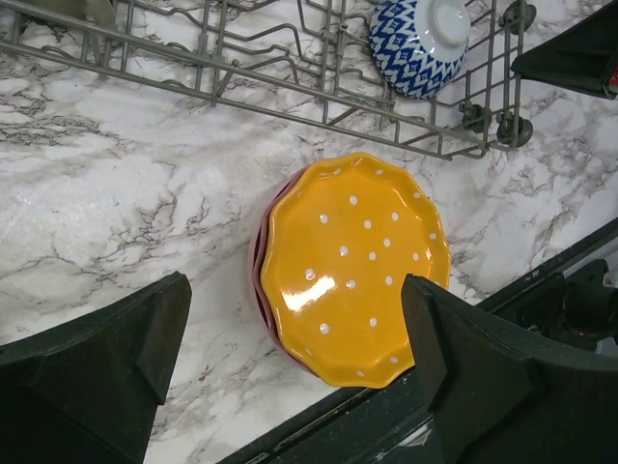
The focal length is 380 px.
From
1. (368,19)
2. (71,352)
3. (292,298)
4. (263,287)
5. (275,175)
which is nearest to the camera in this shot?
(71,352)

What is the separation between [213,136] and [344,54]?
16.6 cm

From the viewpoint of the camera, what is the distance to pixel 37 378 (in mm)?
68

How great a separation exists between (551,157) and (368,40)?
31.7 cm

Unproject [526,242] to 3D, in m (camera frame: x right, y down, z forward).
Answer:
(0.283, 0.007, 0.496)

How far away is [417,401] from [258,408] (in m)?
0.183

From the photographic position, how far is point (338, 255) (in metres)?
0.321

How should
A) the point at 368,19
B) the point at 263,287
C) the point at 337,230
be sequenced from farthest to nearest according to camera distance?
the point at 368,19 > the point at 337,230 > the point at 263,287

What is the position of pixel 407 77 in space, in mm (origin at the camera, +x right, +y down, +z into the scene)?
(96, -161, 382)

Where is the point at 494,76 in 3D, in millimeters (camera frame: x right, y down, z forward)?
(230, -201, 472)

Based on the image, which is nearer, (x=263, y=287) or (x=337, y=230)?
(x=263, y=287)

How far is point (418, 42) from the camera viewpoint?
361mm

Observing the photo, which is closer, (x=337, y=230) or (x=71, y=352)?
(x=71, y=352)

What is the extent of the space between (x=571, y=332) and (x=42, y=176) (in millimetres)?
623

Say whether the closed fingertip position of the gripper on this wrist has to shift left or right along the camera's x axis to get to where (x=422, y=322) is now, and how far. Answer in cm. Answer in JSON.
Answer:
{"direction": "right", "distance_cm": 4.4}

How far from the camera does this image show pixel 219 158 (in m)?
0.332

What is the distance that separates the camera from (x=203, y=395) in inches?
12.62

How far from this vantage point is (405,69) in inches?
14.81

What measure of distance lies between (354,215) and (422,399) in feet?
0.767

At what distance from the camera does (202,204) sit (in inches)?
12.79

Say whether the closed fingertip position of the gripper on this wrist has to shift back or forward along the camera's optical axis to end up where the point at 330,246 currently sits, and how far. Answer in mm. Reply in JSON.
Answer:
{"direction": "forward", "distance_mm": 169}

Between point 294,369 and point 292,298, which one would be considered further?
point 294,369

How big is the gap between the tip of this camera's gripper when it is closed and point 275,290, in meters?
0.136

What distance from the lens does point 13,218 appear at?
26.9cm

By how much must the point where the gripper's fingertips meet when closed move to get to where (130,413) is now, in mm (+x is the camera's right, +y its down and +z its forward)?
(-44, 30, -45)

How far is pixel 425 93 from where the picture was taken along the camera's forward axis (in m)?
0.400

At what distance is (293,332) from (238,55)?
247 millimetres
